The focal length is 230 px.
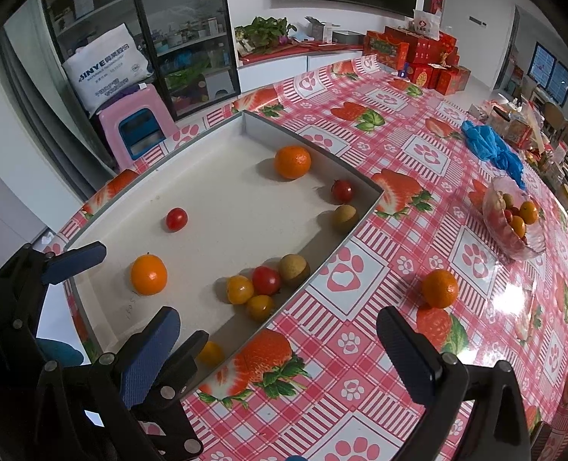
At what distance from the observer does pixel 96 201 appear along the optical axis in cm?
21.9

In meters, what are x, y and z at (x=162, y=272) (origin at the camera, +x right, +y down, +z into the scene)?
(-0.104, 0.035, 0.179)

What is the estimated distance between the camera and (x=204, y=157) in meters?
0.283

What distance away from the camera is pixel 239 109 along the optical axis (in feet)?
1.017

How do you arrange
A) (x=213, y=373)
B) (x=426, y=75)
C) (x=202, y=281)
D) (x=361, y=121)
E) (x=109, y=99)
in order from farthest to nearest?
(x=426, y=75), (x=109, y=99), (x=361, y=121), (x=202, y=281), (x=213, y=373)

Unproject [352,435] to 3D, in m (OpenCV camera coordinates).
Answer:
(0.058, 0.165, 0.129)

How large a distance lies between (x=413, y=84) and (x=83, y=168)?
127.7 cm

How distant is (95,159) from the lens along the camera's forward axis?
30.53 inches

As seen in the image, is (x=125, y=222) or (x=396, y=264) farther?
(x=125, y=222)

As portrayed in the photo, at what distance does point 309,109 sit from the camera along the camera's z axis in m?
0.349

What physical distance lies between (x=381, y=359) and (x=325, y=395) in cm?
5.5

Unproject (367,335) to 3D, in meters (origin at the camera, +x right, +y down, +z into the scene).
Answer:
(0.072, 0.088, 0.175)

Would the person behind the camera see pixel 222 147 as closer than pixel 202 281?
No

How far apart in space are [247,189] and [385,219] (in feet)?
0.508

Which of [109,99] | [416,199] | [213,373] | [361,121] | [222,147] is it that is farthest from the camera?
[109,99]

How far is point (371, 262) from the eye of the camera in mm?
211

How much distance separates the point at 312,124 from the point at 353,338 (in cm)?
29.4

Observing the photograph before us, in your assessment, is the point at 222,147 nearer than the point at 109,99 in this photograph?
Yes

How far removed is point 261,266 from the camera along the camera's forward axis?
187mm

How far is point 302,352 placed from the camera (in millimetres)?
170

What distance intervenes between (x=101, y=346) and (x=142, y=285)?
0.072 m

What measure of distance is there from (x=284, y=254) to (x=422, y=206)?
176 mm

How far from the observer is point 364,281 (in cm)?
20.1
